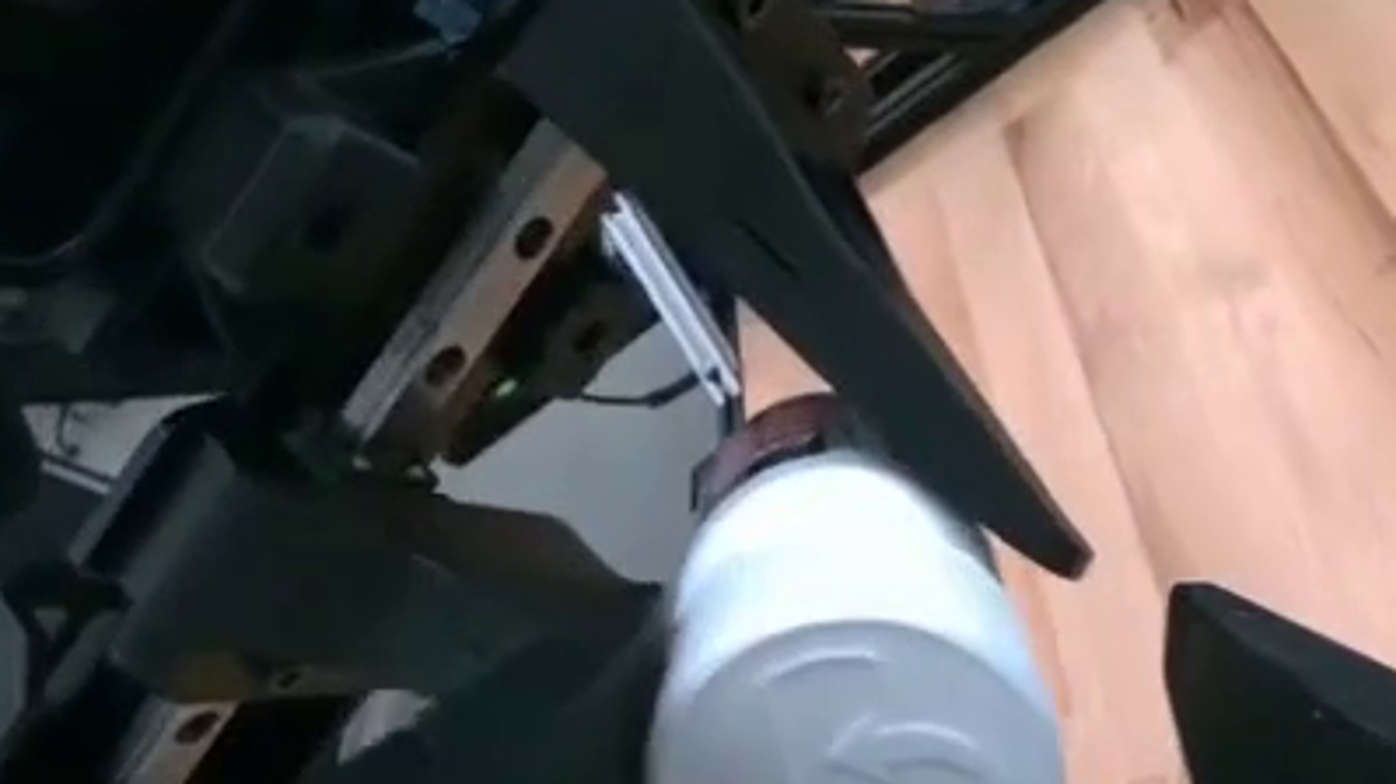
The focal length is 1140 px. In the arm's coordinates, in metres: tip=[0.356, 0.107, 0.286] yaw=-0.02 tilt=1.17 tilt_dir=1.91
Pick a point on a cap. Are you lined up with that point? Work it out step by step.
Cap: pixel (858, 722)
Where the gripper would land if lowered straight down: (933, 623)
Error right in the image ≈ 0.005 m, ignoring height (the point only appears left of the landing spot because of the viewpoint)
Error up in the image ≈ -0.018 m
Image right, in the arm's axes = (cos(yaw), sin(yaw)) = (cos(-0.02), sin(-0.02)) = (1.000, -0.020)
Image up, in the arm's axes = (-sin(yaw), cos(yaw)) = (0.020, 1.000)
Move = error right * image right + error up * image up = 0.005 * (1.000, -0.020) + (-0.018) * (0.020, 1.000) = (0.005, -0.018) m
New position = tip + move = (0.356, 0.107) + (0.005, -0.018) = (0.361, 0.089) m
Distance to move = sqrt(0.005^2 + (-0.018)^2) = 0.019 m
Lined up (within 0.02 m)? 0.019 < 0.02, so yes
